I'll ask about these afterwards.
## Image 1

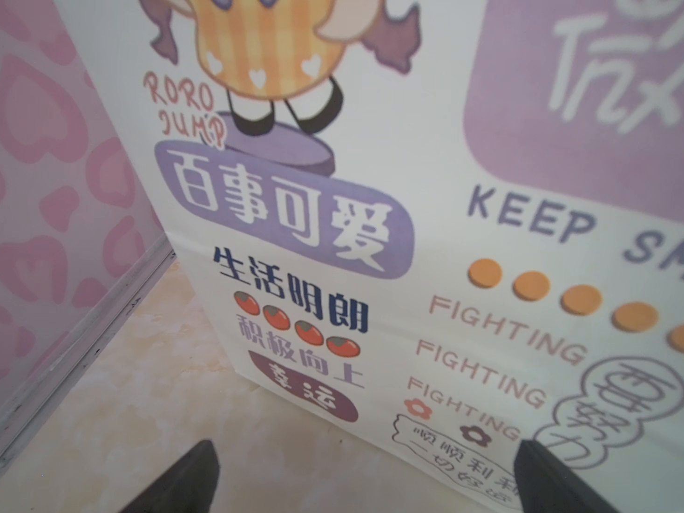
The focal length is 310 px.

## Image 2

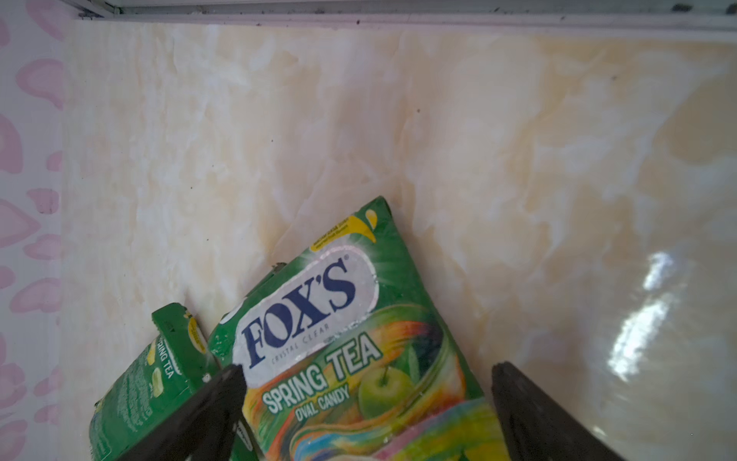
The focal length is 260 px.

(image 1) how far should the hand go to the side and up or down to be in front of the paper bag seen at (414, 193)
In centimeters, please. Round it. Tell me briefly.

1cm right and 7cm up, then it's aligned.

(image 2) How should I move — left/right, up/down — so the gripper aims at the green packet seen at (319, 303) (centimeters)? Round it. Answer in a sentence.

Translate 2cm left and 0cm up.

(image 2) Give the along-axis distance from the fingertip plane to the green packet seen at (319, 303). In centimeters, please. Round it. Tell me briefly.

Approximately 3cm.

